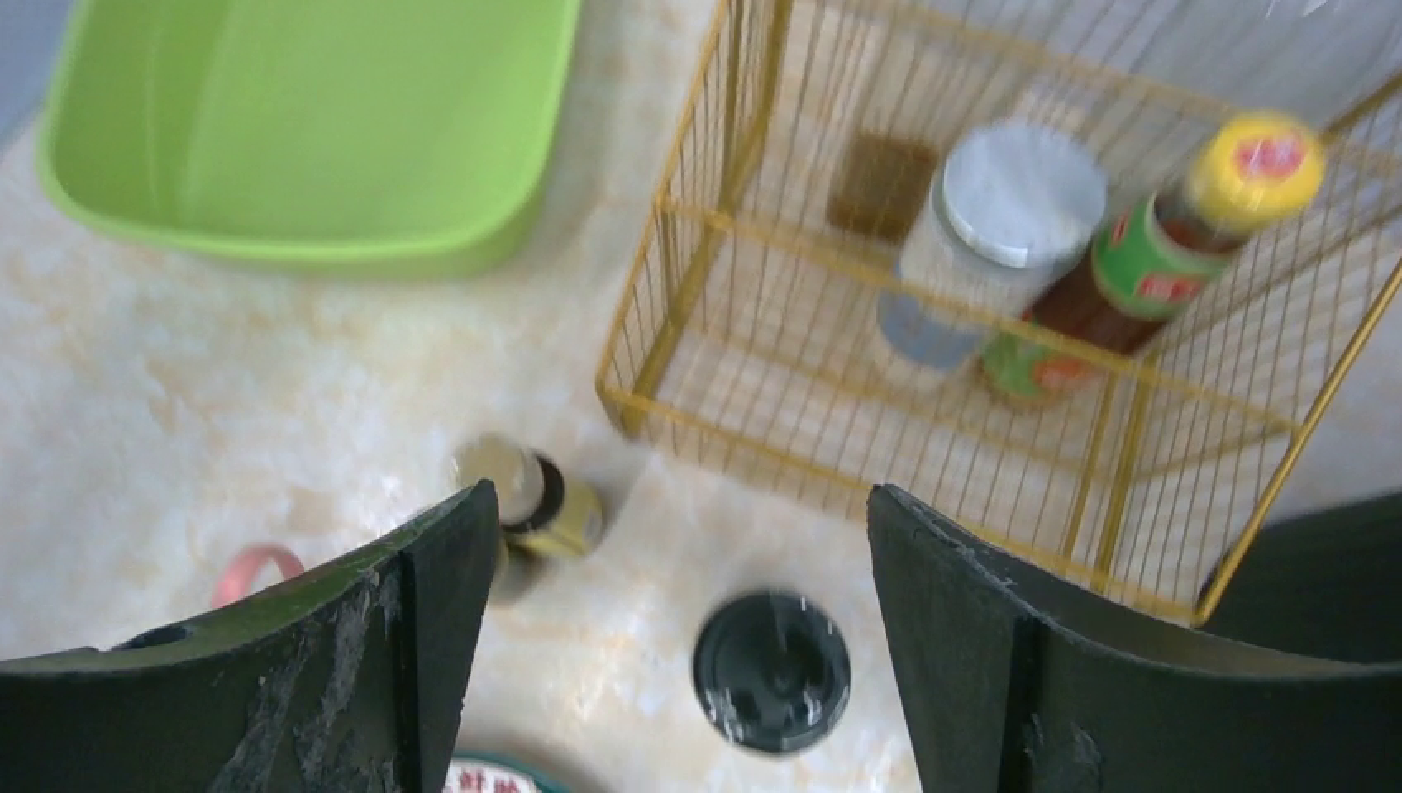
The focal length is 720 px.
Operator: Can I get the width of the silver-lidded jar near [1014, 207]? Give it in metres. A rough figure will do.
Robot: About 0.05 metres.
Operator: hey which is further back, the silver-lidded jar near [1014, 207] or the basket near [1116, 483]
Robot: The basket.
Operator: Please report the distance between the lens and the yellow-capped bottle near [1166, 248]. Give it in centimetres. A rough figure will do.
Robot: About 23 centimetres.
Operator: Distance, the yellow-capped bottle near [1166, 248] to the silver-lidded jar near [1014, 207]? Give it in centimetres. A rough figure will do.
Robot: About 5 centimetres.
